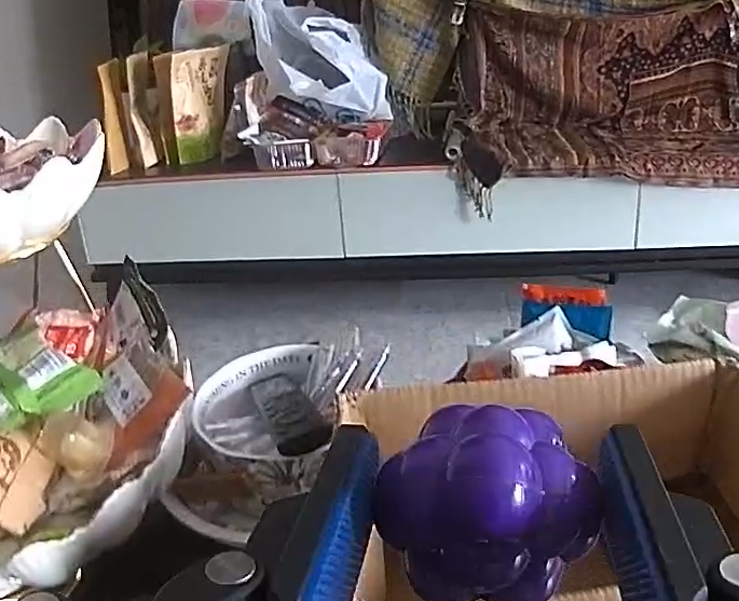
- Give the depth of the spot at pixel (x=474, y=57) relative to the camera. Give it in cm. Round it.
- 143 cm
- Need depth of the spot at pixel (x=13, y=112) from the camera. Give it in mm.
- 2710 mm
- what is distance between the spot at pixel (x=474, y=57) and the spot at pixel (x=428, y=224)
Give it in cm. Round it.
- 40 cm
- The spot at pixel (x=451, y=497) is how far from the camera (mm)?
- 100 mm
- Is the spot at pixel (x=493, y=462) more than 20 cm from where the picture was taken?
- no
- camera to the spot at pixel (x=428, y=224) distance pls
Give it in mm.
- 1415 mm
